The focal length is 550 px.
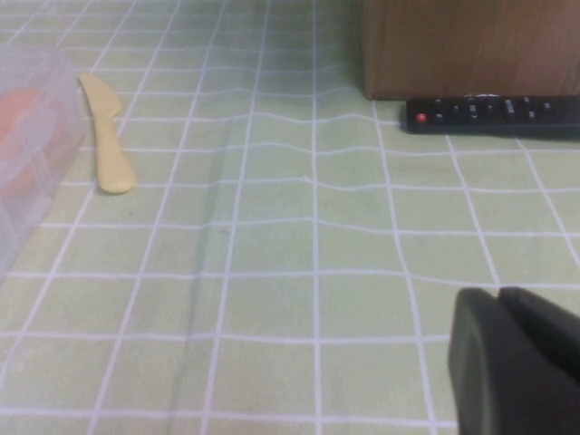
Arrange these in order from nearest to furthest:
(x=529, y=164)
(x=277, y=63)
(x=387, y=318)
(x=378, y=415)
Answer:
(x=378, y=415) < (x=387, y=318) < (x=529, y=164) < (x=277, y=63)

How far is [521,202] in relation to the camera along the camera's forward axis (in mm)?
329

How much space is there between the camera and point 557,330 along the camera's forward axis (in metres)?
0.093

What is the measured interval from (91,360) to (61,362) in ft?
0.046

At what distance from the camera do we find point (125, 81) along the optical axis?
453mm

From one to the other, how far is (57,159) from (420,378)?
9.75 inches

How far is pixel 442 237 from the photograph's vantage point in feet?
1.010

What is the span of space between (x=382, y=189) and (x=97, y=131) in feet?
0.660

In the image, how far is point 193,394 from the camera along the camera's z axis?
0.788 ft

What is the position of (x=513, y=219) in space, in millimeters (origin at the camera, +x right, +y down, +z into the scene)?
(133, -2, 317)

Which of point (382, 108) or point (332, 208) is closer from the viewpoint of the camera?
point (332, 208)

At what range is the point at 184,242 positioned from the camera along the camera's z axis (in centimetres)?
31.1

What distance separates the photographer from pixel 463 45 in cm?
38.2

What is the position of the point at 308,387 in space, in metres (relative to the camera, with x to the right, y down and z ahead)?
(0.011, 0.072, 0.241)

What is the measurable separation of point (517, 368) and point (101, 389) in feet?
0.676

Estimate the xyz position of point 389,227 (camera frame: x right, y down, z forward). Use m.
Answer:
(0.061, 0.002, 0.315)

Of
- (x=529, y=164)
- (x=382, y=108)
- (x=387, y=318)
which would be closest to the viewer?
(x=387, y=318)

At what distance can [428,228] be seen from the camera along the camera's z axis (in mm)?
314

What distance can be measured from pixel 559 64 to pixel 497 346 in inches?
14.19

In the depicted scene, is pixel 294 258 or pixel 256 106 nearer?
pixel 294 258

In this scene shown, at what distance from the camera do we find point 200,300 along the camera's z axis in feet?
0.915

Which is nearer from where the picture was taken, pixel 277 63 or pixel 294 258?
pixel 294 258

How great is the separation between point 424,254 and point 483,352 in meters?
0.212
